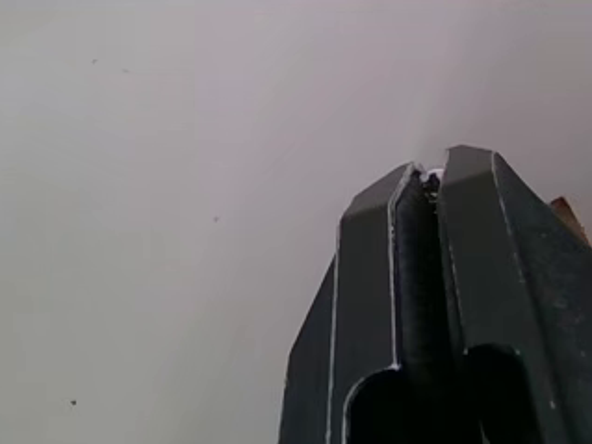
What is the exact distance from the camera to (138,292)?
13.7cm

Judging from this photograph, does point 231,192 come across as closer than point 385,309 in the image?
No

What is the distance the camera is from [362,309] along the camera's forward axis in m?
0.071

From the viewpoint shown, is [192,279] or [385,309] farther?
[192,279]

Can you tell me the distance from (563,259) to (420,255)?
0.047 feet

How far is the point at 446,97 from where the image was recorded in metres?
0.125

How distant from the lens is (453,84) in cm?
12.6

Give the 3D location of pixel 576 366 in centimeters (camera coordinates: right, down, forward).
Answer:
(2.3, 1.2, 5.9)

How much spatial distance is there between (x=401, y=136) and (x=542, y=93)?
0.082 feet

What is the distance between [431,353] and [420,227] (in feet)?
0.049

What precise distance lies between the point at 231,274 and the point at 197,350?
0.045ft

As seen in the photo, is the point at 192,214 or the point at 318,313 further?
the point at 192,214

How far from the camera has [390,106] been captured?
130mm

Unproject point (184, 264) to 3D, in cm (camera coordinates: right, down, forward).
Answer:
(-2.0, 0.7, 13.5)

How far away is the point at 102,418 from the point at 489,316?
8.4cm

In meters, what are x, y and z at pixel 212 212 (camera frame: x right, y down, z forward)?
(-0.015, -0.002, 0.138)

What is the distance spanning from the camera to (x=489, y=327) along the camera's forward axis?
0.063 meters

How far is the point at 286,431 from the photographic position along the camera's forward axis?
0.071 m

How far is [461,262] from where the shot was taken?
70mm

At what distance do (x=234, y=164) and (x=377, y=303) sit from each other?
0.245ft

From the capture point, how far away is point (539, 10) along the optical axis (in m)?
0.124
